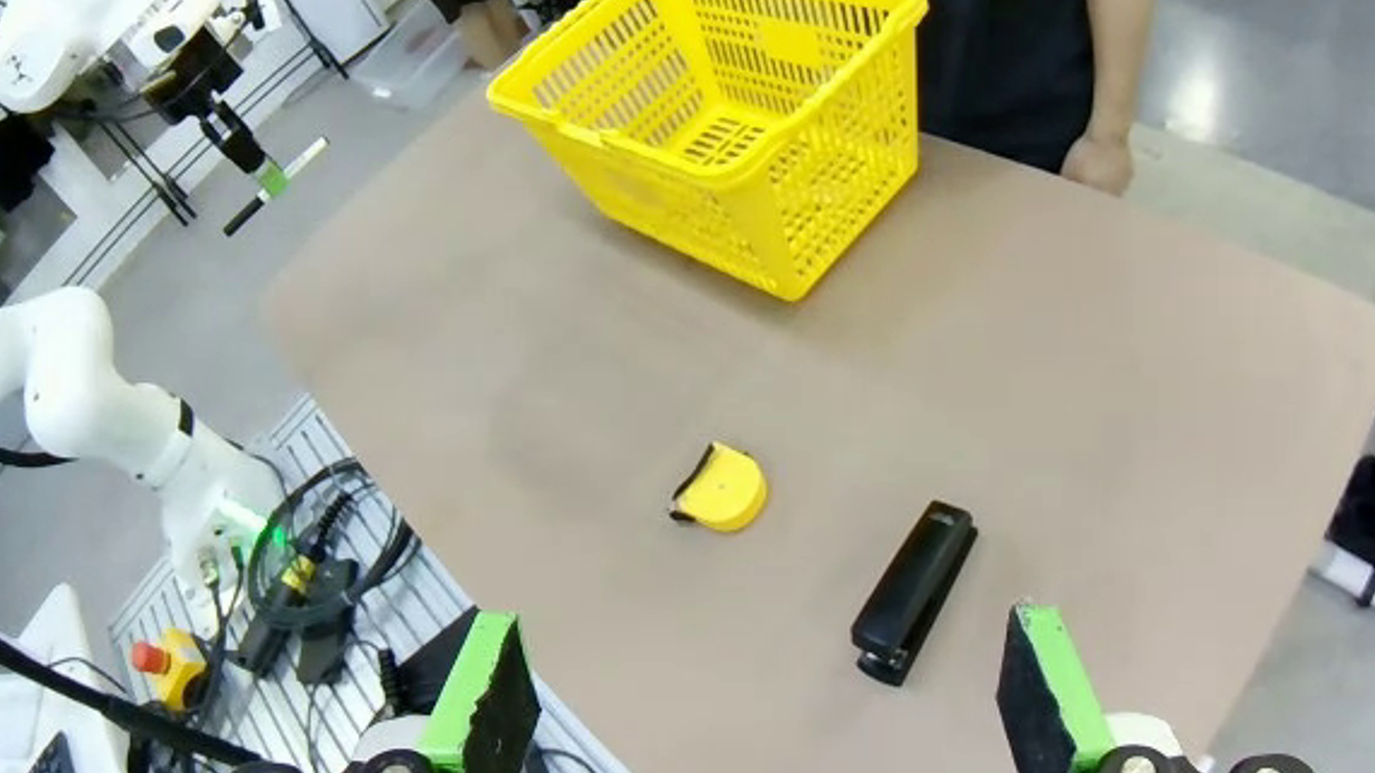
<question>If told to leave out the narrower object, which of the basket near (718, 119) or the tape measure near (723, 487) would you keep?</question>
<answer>the basket</answer>
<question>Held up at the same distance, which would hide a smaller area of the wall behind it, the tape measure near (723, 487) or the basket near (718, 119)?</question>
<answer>the tape measure</answer>
